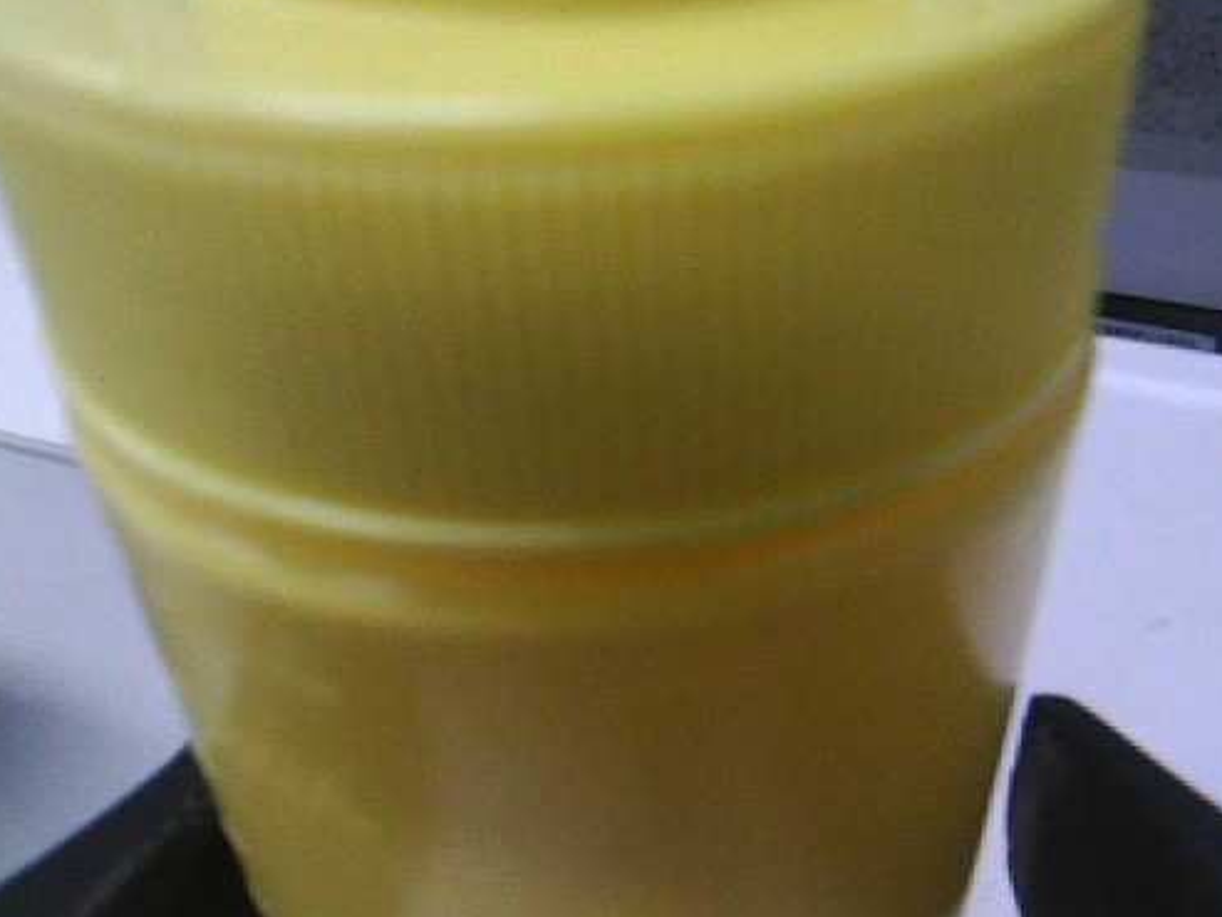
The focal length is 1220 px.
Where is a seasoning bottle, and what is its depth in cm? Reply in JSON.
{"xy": [588, 390], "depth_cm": 6.6}
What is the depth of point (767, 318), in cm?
6.8
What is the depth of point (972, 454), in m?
0.084
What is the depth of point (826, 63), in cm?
7.1
